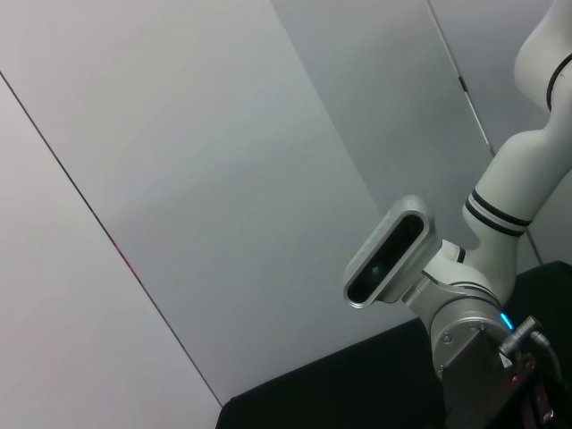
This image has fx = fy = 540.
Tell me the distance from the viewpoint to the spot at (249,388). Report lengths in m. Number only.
0.908
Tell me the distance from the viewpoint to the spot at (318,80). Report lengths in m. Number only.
0.775
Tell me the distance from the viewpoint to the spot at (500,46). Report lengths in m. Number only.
0.754
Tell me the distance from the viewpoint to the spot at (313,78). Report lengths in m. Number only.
0.775
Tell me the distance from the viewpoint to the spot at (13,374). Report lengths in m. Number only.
0.588
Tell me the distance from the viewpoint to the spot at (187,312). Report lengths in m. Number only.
0.866
